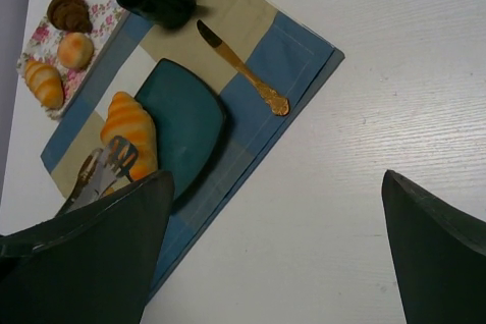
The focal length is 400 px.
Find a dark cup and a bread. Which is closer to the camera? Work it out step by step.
Dark cup: pixel (158, 0), depth ≈ 56.0 cm
Bread: pixel (43, 76), depth ≈ 72.4 cm
Compare the depths: 56.0 < 72.4
Closer: dark cup
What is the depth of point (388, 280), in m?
0.42
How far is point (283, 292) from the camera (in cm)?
47.2
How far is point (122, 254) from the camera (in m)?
0.10
